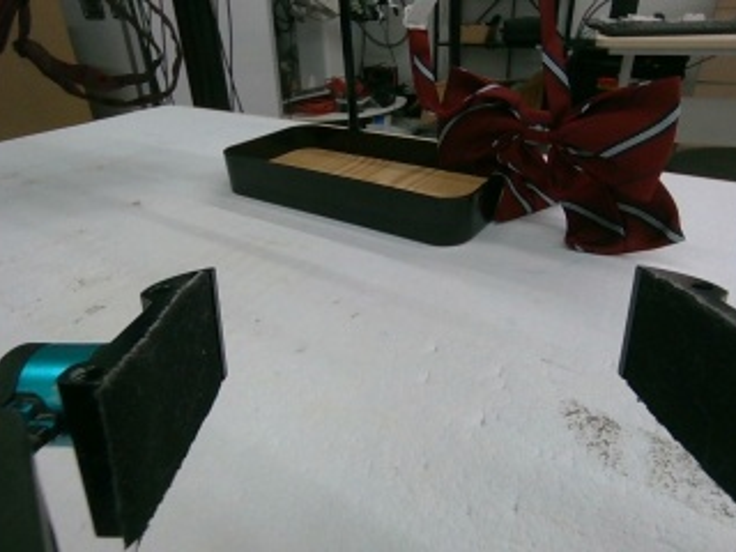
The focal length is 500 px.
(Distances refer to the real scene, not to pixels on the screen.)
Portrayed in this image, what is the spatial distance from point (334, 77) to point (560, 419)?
3.165 metres

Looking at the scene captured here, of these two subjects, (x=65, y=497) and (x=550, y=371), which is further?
(x=550, y=371)

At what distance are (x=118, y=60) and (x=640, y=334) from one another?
2.407m

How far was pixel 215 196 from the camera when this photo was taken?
1.217 feet

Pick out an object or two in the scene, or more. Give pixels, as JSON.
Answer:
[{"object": "striped bow tie", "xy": [573, 143]}]

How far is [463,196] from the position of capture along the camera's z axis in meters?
0.273

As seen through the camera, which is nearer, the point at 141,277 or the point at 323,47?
the point at 141,277

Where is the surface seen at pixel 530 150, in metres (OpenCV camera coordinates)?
(0.091, -0.070, 0.280)

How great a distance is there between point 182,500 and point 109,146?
1.531 feet

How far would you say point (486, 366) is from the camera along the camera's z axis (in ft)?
0.651

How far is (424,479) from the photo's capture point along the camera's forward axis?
15.5 cm

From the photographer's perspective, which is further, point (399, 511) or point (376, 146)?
point (376, 146)

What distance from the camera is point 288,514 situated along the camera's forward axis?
0.147 m

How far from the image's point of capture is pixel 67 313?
24.2 centimetres

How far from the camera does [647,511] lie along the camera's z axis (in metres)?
0.143

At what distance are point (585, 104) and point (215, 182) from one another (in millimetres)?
275

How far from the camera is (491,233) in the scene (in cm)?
30.0

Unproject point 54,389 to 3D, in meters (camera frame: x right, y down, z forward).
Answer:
(-0.043, 0.015, 0.068)
